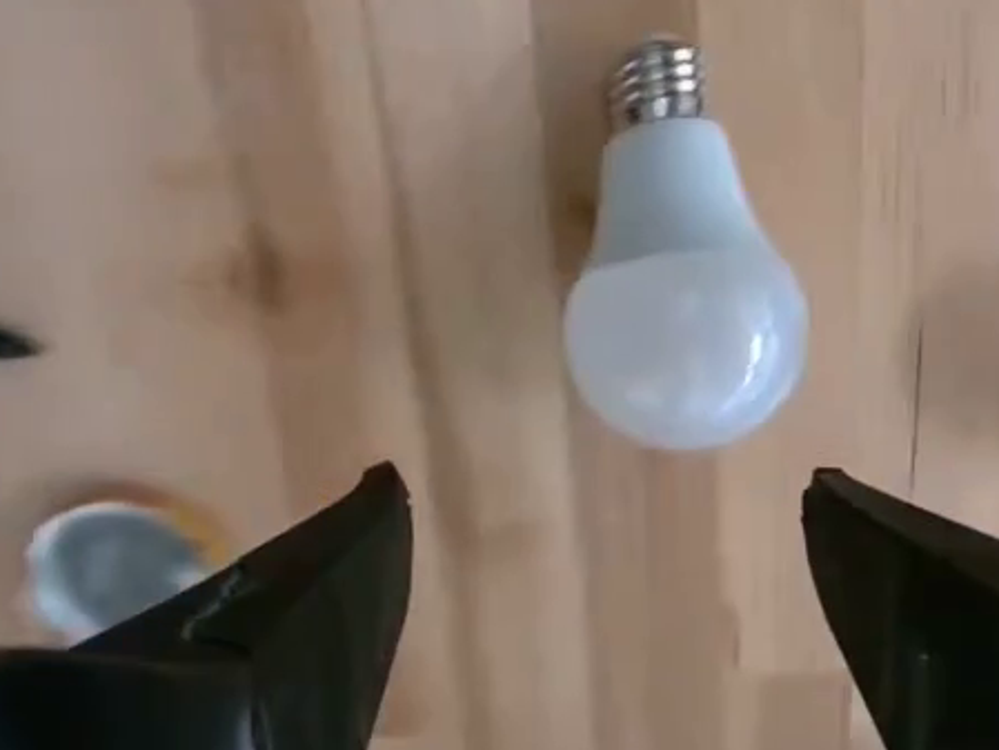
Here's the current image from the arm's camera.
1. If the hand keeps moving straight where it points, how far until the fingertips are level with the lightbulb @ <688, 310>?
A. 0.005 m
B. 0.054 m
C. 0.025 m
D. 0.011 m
B
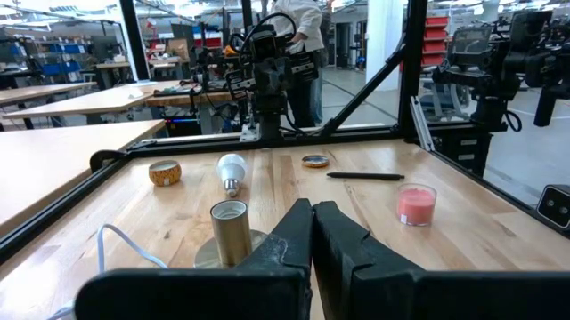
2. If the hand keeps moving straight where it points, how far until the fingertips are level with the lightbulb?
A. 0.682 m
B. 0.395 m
B
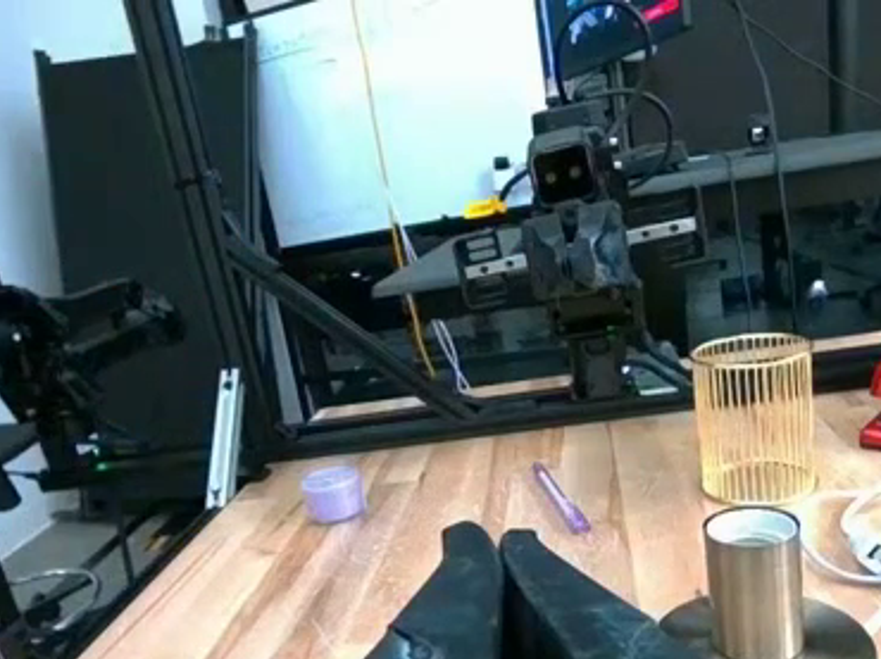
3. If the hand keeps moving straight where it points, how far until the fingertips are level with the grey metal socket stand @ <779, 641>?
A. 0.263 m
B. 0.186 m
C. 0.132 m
B
